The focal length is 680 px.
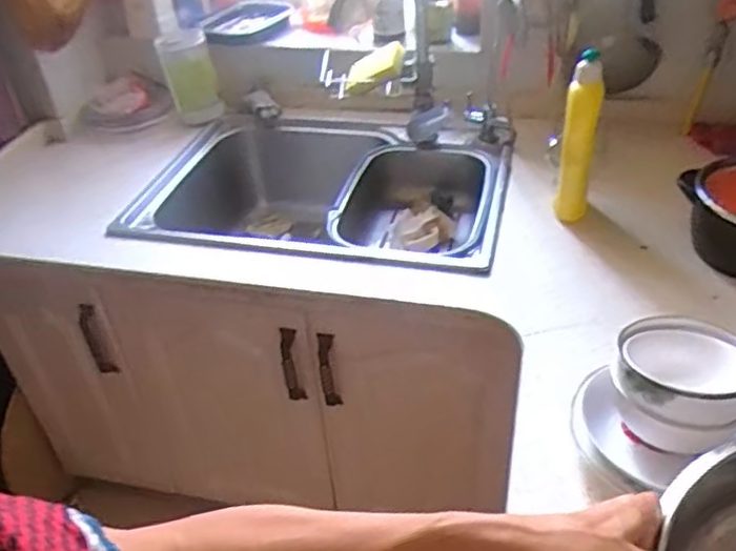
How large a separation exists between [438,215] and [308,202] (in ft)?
1.059

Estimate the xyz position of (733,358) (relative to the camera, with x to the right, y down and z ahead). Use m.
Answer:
(0.353, 0.080, 0.656)

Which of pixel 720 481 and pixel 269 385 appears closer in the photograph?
pixel 720 481

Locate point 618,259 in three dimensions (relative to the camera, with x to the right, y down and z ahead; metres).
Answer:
(0.354, -0.023, 0.957)

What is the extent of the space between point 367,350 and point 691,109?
0.718 metres

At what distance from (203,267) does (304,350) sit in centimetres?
20.6

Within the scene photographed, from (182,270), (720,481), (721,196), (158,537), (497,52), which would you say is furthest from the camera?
(497,52)

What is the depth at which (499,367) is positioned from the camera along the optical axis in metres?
1.022

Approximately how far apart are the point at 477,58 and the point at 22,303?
35.76 inches

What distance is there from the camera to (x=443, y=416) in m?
1.130

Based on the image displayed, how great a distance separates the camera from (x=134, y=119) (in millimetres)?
1333

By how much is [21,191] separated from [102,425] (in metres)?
0.493

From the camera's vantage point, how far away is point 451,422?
1134 mm

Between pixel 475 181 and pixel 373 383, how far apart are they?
1.358 ft

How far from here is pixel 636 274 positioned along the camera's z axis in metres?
0.924

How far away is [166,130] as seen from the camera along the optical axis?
4.287ft

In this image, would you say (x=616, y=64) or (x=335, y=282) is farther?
(x=616, y=64)

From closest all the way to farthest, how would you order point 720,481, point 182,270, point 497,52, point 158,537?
point 158,537, point 720,481, point 182,270, point 497,52

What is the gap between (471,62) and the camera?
1.193 metres

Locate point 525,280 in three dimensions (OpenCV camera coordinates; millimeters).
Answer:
(218, 7, 940)

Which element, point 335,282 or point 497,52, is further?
point 497,52

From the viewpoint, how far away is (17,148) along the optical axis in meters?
1.313

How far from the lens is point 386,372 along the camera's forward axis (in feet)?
3.589
